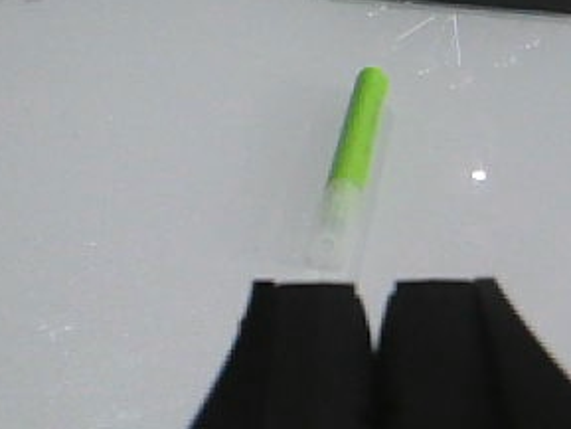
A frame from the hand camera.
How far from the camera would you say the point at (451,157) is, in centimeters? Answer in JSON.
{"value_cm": 43.0}

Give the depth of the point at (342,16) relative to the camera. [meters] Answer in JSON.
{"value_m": 0.537}

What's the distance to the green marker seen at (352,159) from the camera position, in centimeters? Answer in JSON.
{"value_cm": 40.7}

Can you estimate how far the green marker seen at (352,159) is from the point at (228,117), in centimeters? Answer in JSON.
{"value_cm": 7.7}

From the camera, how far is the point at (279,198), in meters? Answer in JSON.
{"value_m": 0.407}

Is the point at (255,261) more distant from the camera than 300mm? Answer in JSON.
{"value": true}

